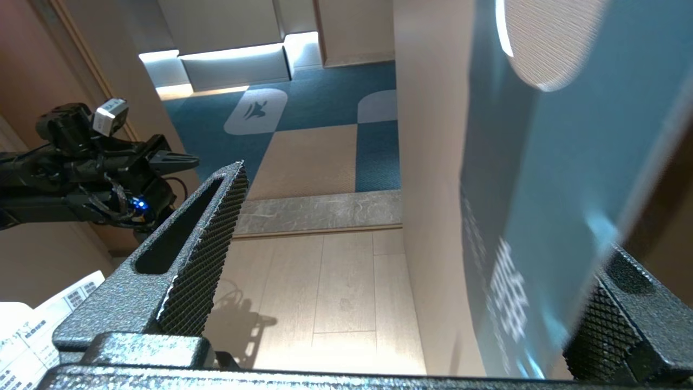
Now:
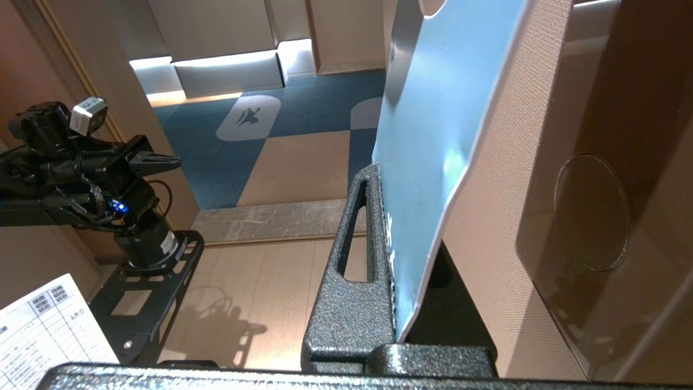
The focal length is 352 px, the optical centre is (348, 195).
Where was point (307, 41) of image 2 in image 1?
[314, 34]
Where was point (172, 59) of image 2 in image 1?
[179, 53]
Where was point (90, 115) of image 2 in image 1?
[112, 116]
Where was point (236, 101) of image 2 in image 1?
[243, 94]
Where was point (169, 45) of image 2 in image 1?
[176, 38]
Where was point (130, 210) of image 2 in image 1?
[149, 207]
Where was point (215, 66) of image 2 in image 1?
[222, 59]
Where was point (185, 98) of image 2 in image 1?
[192, 92]
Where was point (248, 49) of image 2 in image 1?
[254, 41]
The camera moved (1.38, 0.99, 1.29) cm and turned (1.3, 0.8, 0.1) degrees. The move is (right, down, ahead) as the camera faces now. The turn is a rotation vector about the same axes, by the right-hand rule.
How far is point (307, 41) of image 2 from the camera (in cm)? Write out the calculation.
Same point in image 1: (314, 34)
Lens distortion: small
With the camera's turn undone = (314, 34) rotated by (-1.3, -0.8, -0.1) degrees = (309, 43)
Shift in x = 309 - 307 = 2 px, too small to triangulate
Estimated depth ≈ 291.1 cm
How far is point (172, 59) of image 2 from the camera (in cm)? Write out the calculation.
Same point in image 1: (179, 53)
Lens distortion: small
With the camera's turn undone = (179, 53) rotated by (-1.3, -0.8, -0.1) degrees = (174, 62)
Shift in y = 62 - 59 = 3 px, too small to triangulate
Estimated depth ≈ 285.0 cm
